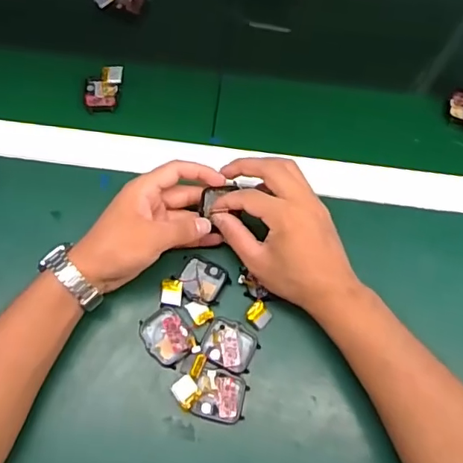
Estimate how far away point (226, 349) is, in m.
0.438
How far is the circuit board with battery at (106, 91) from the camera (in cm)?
55.5
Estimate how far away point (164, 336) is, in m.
0.439
